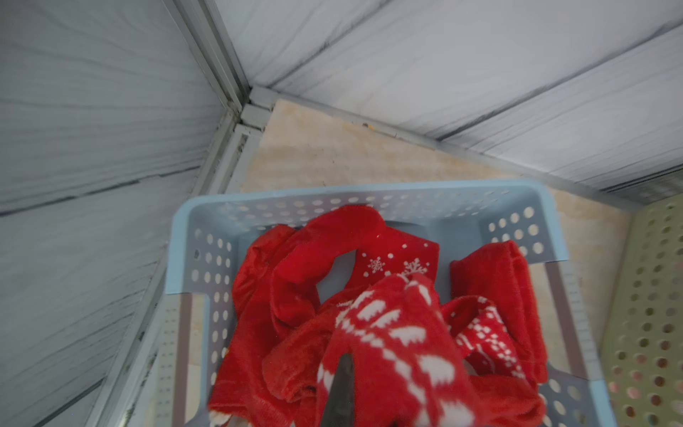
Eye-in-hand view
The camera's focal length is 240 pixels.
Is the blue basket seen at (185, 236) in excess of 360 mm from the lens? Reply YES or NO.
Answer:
NO
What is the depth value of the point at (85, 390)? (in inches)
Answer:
I'd say 9.4 in.
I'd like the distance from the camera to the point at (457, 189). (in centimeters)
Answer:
Roughly 19.9 cm from the viewpoint.
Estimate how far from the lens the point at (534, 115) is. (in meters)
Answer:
About 0.249 m.
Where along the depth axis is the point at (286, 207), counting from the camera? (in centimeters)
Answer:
The point at (286, 207) sits about 20.5 cm away.
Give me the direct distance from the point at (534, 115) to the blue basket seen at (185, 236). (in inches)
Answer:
Estimated: 13.4 in.
